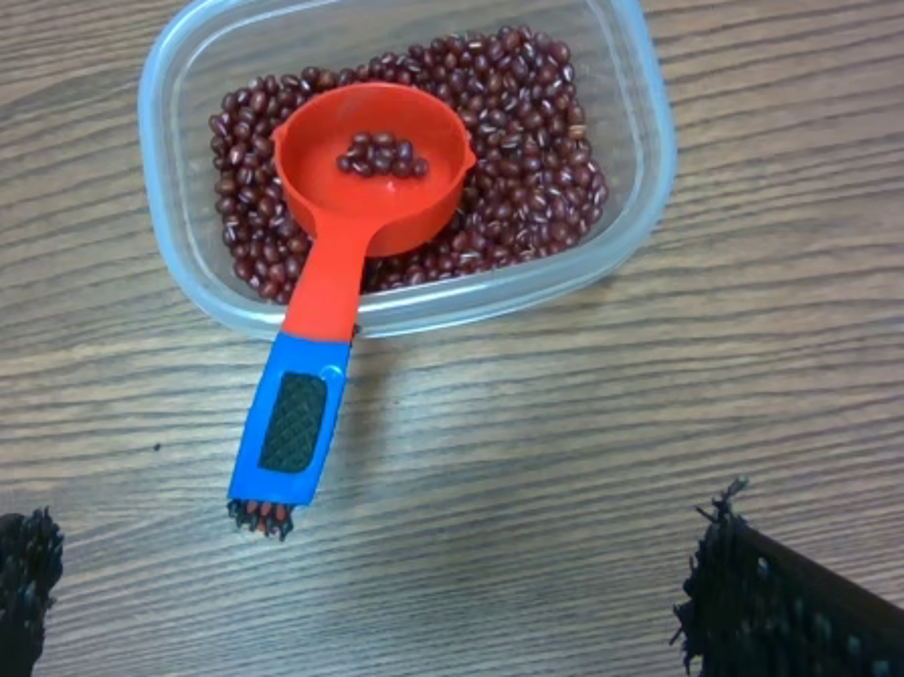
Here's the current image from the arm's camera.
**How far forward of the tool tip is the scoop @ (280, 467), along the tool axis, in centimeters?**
~6.1 centimeters.

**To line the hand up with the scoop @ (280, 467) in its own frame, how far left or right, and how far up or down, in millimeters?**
26 millimeters to the left, 33 millimeters down.

